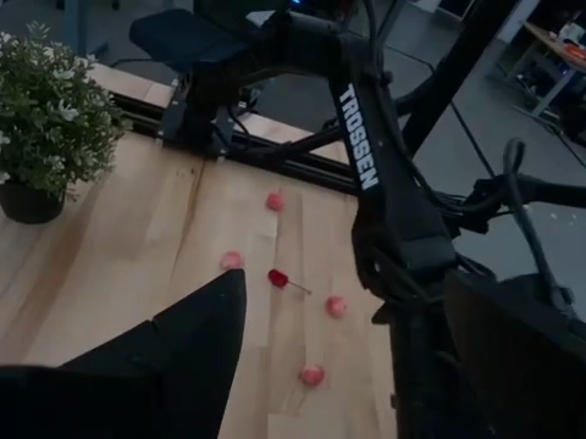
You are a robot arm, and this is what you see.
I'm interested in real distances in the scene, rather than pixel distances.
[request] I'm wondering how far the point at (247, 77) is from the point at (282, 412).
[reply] 41.2 centimeters.
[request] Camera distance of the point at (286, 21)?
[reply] 38.3 centimeters.
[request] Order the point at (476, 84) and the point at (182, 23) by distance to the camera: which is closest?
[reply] The point at (182, 23).
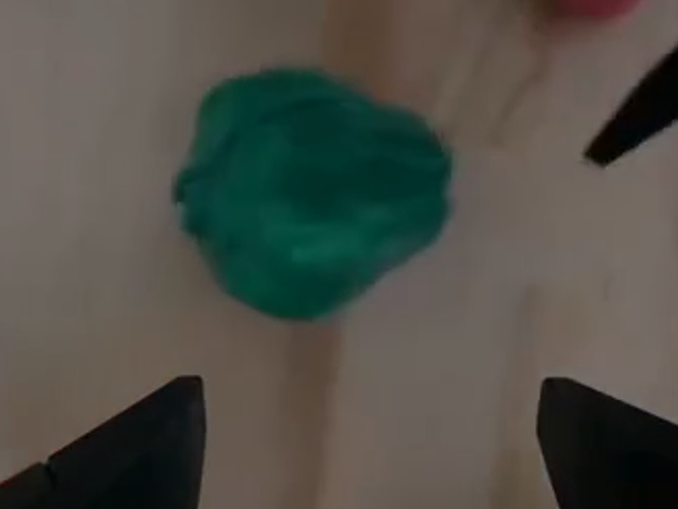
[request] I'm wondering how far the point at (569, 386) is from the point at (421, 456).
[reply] 7.5 centimeters.
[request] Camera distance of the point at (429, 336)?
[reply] 17.0 centimeters.
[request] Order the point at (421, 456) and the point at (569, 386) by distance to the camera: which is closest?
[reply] The point at (569, 386).
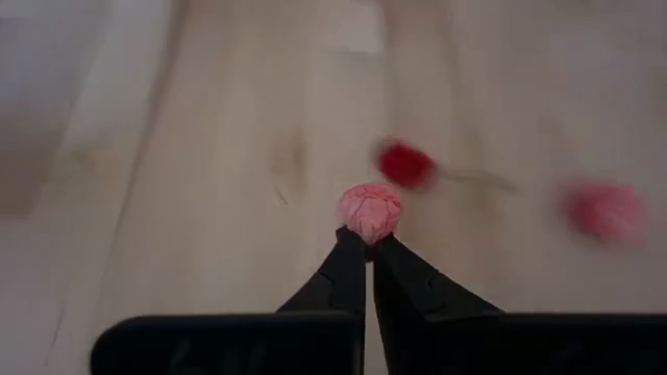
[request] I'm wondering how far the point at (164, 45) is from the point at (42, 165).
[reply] 10.3 centimeters.
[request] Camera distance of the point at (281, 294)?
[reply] 14.6 centimeters.
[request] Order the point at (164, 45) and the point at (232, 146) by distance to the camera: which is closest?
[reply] The point at (232, 146).
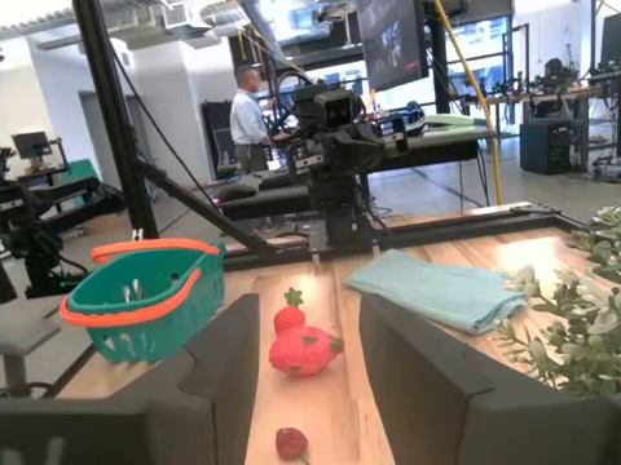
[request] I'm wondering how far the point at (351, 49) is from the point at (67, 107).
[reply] 325.4 centimeters.
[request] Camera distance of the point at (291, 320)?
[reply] 50.6 centimeters.
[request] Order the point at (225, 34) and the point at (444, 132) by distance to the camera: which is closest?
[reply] The point at (444, 132).
